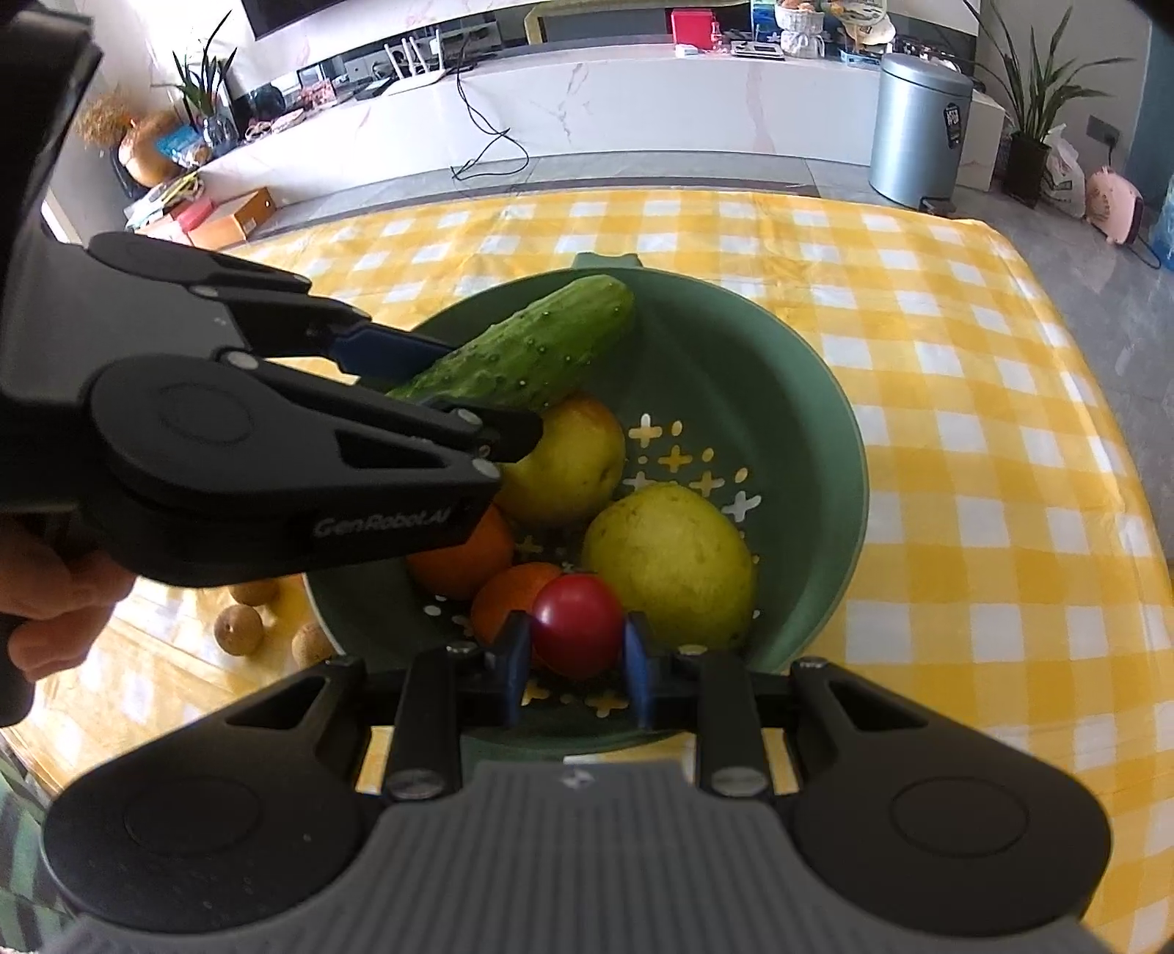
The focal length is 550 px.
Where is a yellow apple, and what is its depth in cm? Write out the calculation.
Position in the image: (569, 463)
Edges: (522, 524), (611, 413)
Apparent size = √((611 - 522)² + (524 - 413)²) = 142 px
True size ≈ 5.8 cm
Distance = focal length · true size / apparent size = 550 · 5.8 / 142 = 22.5 cm
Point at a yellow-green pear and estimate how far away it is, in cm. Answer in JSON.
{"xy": [672, 566], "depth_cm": 17.1}
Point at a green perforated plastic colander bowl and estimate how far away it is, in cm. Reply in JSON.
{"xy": [830, 412], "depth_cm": 17.7}
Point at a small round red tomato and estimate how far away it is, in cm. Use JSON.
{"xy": [577, 624], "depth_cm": 13.5}
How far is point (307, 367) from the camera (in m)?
0.35
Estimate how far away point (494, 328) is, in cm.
18.9
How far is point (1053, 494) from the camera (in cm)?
21.5
